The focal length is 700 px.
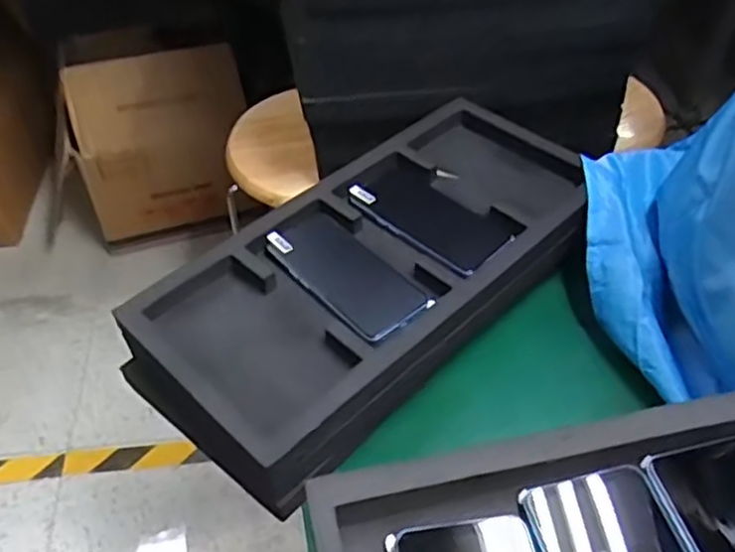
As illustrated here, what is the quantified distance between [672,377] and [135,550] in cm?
83.6

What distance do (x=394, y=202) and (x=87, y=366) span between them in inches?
33.04

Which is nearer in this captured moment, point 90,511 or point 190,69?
point 90,511

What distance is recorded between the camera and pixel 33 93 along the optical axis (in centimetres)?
170.9

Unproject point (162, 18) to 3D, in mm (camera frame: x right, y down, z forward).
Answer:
(-483, -606, 1652)

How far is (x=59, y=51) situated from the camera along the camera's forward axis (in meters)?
1.71

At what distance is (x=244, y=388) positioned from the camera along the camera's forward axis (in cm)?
58.8

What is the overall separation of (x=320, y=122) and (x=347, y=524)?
25.00 inches

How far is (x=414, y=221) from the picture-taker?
747mm

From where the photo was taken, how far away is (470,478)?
0.41 metres

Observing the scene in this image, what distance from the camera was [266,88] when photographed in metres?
1.65

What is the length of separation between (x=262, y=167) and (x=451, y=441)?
21.01 inches

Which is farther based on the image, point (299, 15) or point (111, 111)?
point (111, 111)

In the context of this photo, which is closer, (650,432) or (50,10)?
(650,432)

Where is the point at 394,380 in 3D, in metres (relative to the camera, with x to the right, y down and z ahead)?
(0.024, 0.091, 0.608)

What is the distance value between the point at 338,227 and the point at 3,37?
1353 millimetres

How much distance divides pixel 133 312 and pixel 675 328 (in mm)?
527

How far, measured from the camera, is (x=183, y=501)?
1.13 meters

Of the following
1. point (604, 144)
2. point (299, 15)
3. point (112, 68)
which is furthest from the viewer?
point (112, 68)

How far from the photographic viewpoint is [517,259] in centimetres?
69.0

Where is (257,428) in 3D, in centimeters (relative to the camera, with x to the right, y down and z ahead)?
(-8.6, 12.0, 55.2)

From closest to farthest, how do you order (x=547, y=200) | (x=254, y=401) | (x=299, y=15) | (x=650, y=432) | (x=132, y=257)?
(x=650, y=432)
(x=254, y=401)
(x=547, y=200)
(x=299, y=15)
(x=132, y=257)

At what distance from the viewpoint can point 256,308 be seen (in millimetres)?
658
